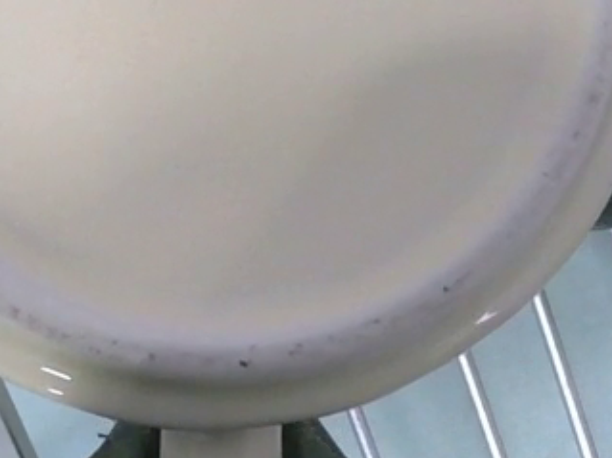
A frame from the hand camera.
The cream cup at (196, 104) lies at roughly 89 mm from the camera.
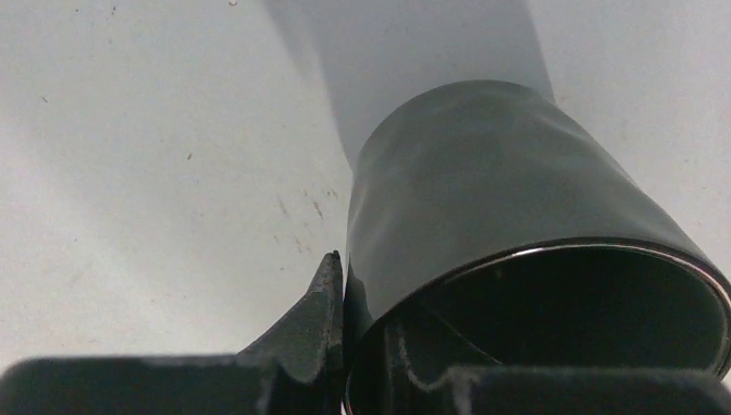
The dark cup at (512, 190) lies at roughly 104 mm from the camera.
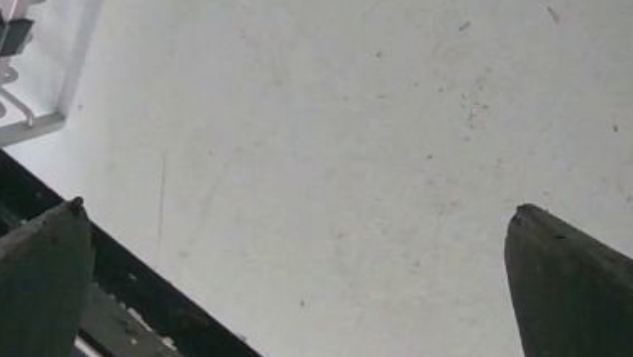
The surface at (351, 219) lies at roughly 366 mm from the camera.
